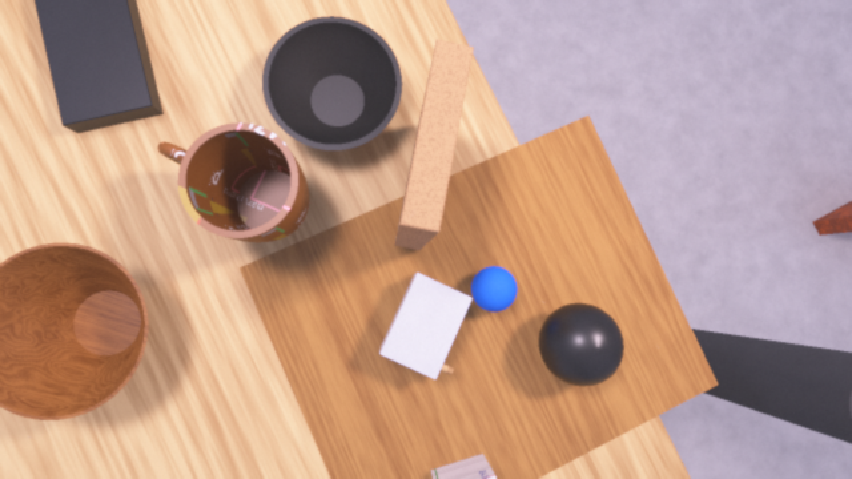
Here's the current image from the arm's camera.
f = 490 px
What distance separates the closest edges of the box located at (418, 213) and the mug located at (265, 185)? 2.9 in
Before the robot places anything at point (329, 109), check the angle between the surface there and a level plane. 0°
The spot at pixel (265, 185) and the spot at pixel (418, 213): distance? 8.3 in
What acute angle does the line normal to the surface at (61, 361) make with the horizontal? 28°
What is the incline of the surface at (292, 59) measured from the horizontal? 56°
